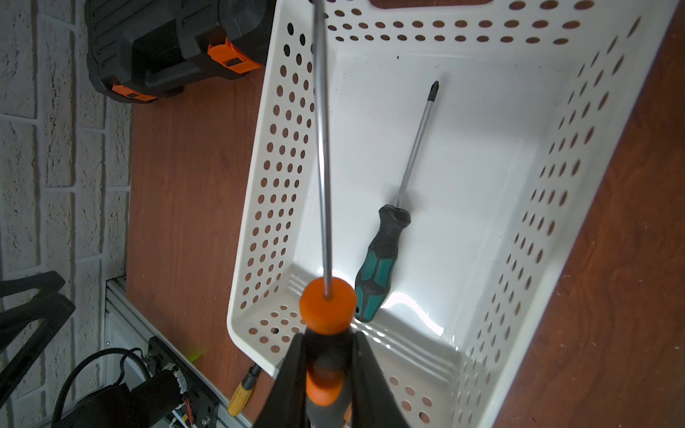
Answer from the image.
Which is at a greater distance from the camera, the surface at 288,35 or the orange screwdriver at 325,307?
the surface at 288,35
farther from camera: the surface at 473,380 or the surface at 409,178?
the surface at 409,178
Distance from the bin at 482,186 to the surface at 473,380?
0.135 metres
What is the distance between the orange screwdriver at 325,307 and the surface at 462,194, measured point to point?
0.176 metres
From this vantage point, how far off is the bin at 482,186?
0.194 metres
Along the viewing direction, how far away is the surface at 449,203?
0.206 metres
Quick one: depth of the surface at 462,194?
0.201 metres
How far off is the surface at 525,235 from whoever took this picture?
0.154 metres
